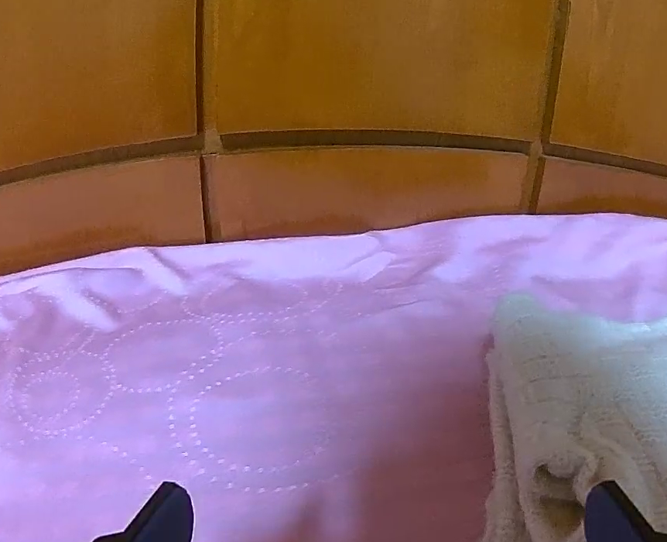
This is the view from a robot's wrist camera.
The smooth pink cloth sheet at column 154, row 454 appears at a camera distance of 286 millimeters.
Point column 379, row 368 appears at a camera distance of 361 millimeters.
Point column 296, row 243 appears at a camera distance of 518 millimeters.
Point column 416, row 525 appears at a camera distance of 238 millimeters.
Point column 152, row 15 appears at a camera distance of 407 millimeters.
